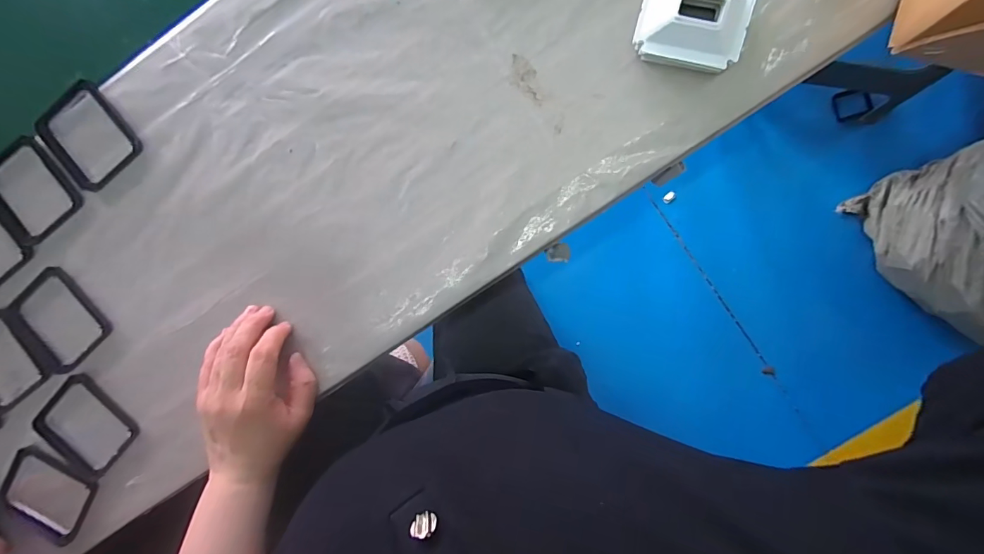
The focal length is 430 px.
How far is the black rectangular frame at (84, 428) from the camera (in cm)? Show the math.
Edges: (52, 396), (120, 456)
Real size ≈ 8.2 cm
Apparent size = √((120 − 52)² + (456 − 396)²) = 91 px
Depth = focal length × real size ÷ apparent size = 430 × 8.2 ÷ 91 = 38.7 cm
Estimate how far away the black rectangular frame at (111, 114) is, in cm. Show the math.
Edges: (56, 99), (119, 173)
Real size ≈ 8.6 cm
Apparent size = √((119 − 56)² + (173 − 99)²) = 97 px
Depth = focal length × real size ÷ apparent size = 430 × 8.6 ÷ 97 = 38.1 cm
